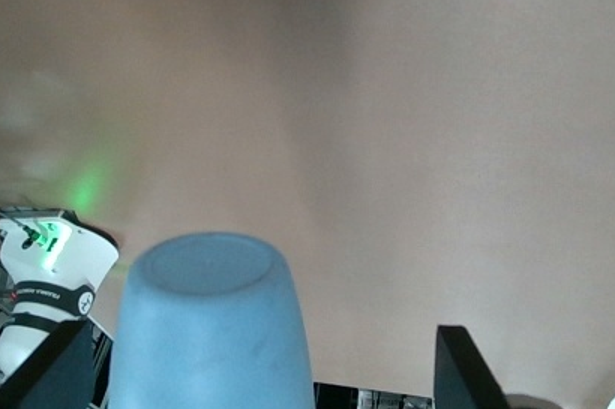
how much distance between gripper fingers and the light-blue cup 3.5 cm
